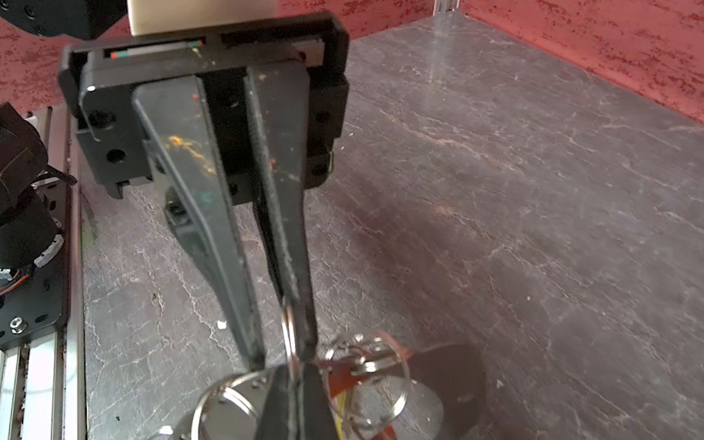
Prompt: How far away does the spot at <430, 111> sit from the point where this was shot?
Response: 0.55 metres

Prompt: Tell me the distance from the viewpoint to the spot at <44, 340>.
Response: 0.33 metres

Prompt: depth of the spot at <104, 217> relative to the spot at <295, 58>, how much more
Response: 0.28 metres

